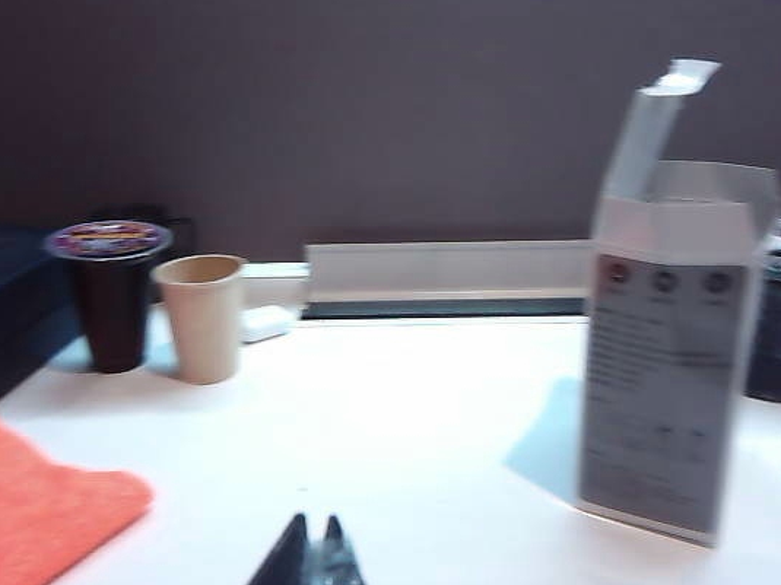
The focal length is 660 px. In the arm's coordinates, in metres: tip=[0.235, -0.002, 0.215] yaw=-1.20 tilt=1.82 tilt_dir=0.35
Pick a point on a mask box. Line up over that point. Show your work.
Mask box: pixel (673, 346)
Where the gripper would land: below the image
Offset right in the image ~ 0.154 m
Offset up in the image ~ 0.234 m
Image right, in the arm's axes = (cos(yaw), sin(yaw)) = (cos(-1.20), sin(-1.20)) = (0.362, -0.932)
Image up, in the arm's axes = (-sin(yaw), cos(yaw)) = (0.932, 0.362)
Move = offset right * image right + offset up * image up = 0.154 * (0.362, -0.932) + 0.234 * (0.932, 0.362) = (0.274, -0.059) m
Target = tip + move = (0.235, -0.002) + (0.274, -0.059) = (0.509, -0.061) m
Distance to move = sqrt(0.274**2 + (-0.059)**2) = 0.280 m
Lined up before moving (within 0.02 m)? 0.280 >= 0.02, so no
